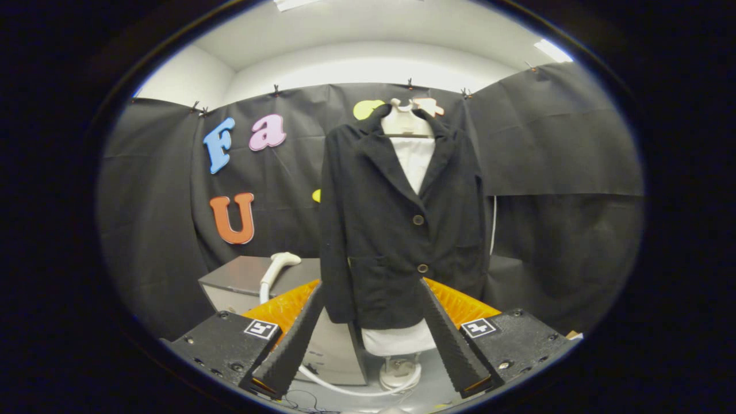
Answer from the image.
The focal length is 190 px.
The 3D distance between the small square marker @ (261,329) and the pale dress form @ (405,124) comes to 513 millimeters.
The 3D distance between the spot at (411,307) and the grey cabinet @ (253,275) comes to 492 millimeters.
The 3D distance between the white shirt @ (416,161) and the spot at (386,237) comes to 214 millimeters.
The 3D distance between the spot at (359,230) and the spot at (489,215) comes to 859 millimeters.
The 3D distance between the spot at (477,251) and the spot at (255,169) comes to 949 millimeters.
